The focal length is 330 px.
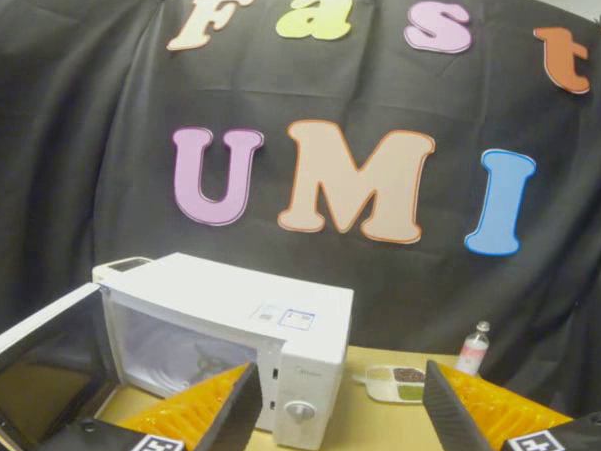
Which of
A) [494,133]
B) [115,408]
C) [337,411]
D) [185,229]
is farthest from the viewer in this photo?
[185,229]

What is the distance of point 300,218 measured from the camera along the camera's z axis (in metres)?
0.797

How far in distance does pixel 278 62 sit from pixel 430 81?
15.68 inches

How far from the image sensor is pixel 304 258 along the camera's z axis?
81.0 cm

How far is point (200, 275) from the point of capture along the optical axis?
580 millimetres

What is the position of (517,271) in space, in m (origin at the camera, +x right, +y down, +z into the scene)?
(0.569, 0.137, 0.696)

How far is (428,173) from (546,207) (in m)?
0.353

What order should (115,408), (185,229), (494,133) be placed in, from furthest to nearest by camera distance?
1. (185,229)
2. (494,133)
3. (115,408)

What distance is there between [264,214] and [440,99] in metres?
0.558

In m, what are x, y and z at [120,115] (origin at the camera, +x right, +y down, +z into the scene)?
(-0.585, -0.393, 0.852)

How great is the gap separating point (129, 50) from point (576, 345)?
1822mm

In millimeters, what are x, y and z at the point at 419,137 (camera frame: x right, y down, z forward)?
(281, -244, 707)

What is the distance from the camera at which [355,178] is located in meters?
0.754

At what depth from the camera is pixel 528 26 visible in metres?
0.582

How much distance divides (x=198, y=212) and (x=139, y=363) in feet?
1.583

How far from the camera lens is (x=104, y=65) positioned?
834 millimetres

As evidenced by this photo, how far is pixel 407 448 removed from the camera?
41.3 centimetres

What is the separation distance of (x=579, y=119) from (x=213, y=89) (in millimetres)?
1034

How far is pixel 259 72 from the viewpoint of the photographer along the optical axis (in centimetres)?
76.4

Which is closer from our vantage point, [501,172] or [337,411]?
[337,411]

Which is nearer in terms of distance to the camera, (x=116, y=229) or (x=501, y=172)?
(x=501, y=172)

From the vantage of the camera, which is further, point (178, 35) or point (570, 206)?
point (178, 35)

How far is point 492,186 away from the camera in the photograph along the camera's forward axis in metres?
0.684
